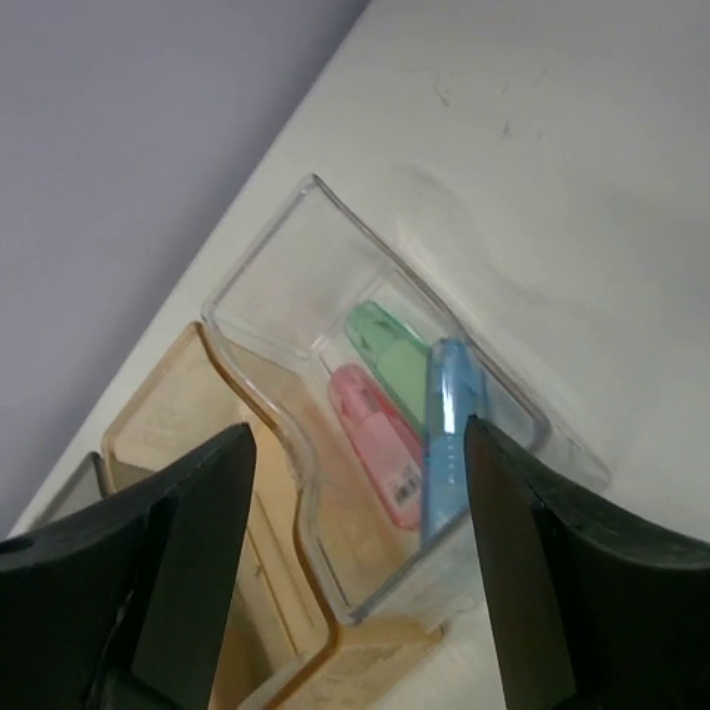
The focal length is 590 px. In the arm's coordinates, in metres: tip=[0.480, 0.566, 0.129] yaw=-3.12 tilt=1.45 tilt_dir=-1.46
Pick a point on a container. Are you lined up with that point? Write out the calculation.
Container: pixel (345, 661)
Spot straight below the gripper: (457, 485)
Gap right in the picture ≈ -0.032 m
Gap up in the picture ≈ -0.048 m
Picture right, in the arm's axes = (cos(yaw), sin(yaw)) = (cos(-3.12), sin(-3.12)) = (-1.000, -0.022)
Picture up, in the arm's axes = (-sin(yaw), cos(yaw)) = (0.022, -1.000)
Move = gap right · picture right + gap up · picture up = -0.032 · (-1.000, -0.022) + (-0.048) · (0.022, -1.000) = (0.031, 0.049) m
Goal = tip + move = (0.480, 0.566) + (0.031, 0.049) = (0.511, 0.615) m
Length of the move = √(0.031² + 0.049²) = 0.058 m
Lined up (within 0.02 m)? 0.058 ≥ 0.02, so no
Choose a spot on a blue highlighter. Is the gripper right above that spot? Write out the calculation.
Blue highlighter: pixel (457, 398)
Spot straight below the gripper: (457, 485)
Gap right in the picture ≈ 0.002 m
Gap up in the picture ≈ 0.032 m
Picture right, in the arm's axes = (cos(yaw), sin(yaw)) = (cos(-3.12), sin(-3.12)) = (-1.000, -0.022)
Picture up, in the arm's axes = (-sin(yaw), cos(yaw)) = (0.022, -1.000)
Move = gap right · picture right + gap up · picture up = 0.002 · (-1.000, -0.022) + 0.032 · (0.022, -1.000) = (-0.001, -0.032) m
Goal = tip + move = (0.480, 0.566) + (-0.001, -0.032) = (0.479, 0.534) m
Length of the move = √((-0.001)² + (-0.032)²) = 0.032 m
Lined up (within 0.02 m)? 0.032 ≥ 0.02, so no
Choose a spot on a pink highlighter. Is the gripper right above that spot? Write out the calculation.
Pink highlighter: pixel (388, 450)
Spot straight below the gripper: (457, 485)
Gap right in the picture ≈ -0.039 m
Gap up in the picture ≈ 0.029 m
Picture right, in the arm's axes = (cos(yaw), sin(yaw)) = (cos(-3.12), sin(-3.12)) = (-1.000, -0.022)
Picture up, in the arm's axes = (-sin(yaw), cos(yaw)) = (0.022, -1.000)
Move = gap right · picture right + gap up · picture up = -0.039 · (-1.000, -0.022) + 0.029 · (0.022, -1.000) = (0.040, -0.028) m
Goal = tip + move = (0.480, 0.566) + (0.040, -0.028) = (0.520, 0.538) m
Length of the move = √(0.040² + (-0.028)²) = 0.049 m
Lined up (within 0.02 m)? 0.049 ≥ 0.02, so no
